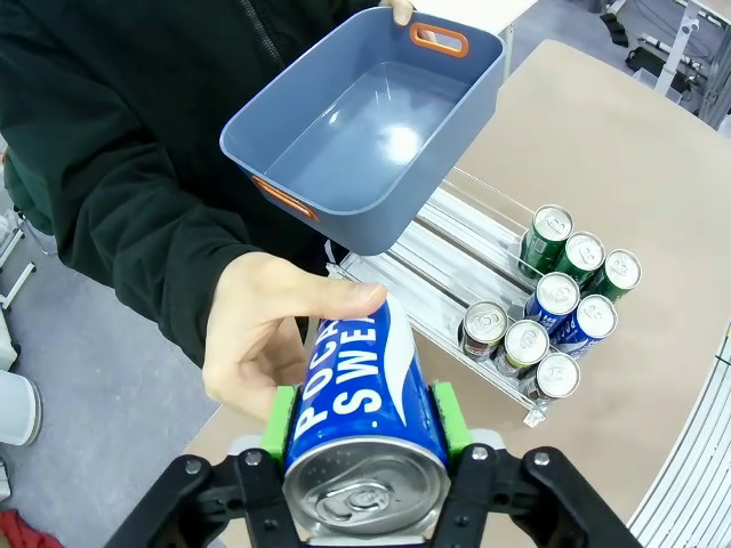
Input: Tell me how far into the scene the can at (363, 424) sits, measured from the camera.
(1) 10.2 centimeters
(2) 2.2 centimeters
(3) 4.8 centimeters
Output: 1
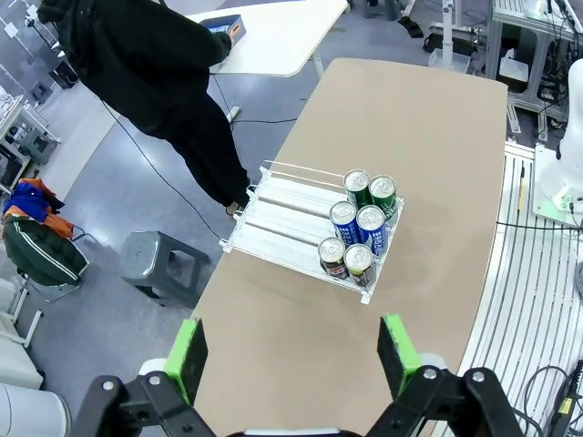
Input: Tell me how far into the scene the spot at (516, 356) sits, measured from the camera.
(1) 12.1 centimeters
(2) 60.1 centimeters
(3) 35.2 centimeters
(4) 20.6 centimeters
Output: 2
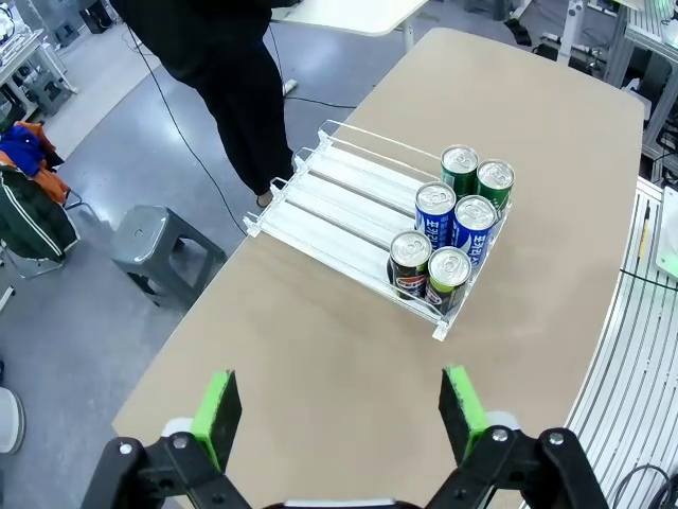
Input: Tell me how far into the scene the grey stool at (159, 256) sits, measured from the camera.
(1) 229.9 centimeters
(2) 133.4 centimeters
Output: 2
